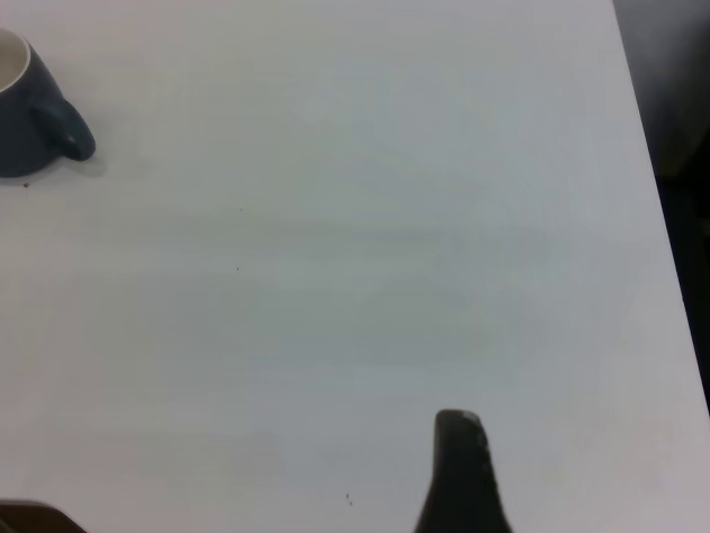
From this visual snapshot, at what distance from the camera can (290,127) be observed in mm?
598

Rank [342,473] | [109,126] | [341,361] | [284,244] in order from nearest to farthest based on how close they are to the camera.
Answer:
[342,473] < [341,361] < [284,244] < [109,126]

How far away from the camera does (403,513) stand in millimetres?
445

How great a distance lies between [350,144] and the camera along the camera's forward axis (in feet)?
1.943

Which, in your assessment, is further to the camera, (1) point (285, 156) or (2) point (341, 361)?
(1) point (285, 156)

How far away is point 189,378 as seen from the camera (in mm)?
483

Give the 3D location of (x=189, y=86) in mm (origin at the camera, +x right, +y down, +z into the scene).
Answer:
(-148, -162, 616)

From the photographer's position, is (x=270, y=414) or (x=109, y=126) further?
(x=109, y=126)

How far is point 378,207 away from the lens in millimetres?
561

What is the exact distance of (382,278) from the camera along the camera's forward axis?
1.736ft

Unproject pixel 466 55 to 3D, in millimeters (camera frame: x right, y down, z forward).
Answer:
(105, -199, 650)

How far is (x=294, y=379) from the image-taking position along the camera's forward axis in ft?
1.593

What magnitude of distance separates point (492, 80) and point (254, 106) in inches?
8.61

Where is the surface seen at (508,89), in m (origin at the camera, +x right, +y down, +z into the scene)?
(0.140, -0.162, 0.632)

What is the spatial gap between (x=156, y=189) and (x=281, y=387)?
0.201 m

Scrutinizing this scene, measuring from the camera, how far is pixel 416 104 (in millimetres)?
618

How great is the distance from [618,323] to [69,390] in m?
0.400

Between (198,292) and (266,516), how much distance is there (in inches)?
6.74

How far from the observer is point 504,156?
0.593 m

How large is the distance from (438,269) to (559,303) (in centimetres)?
9.5

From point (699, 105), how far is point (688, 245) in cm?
28.2

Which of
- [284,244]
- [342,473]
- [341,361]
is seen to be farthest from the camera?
[284,244]

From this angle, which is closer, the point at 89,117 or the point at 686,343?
the point at 686,343
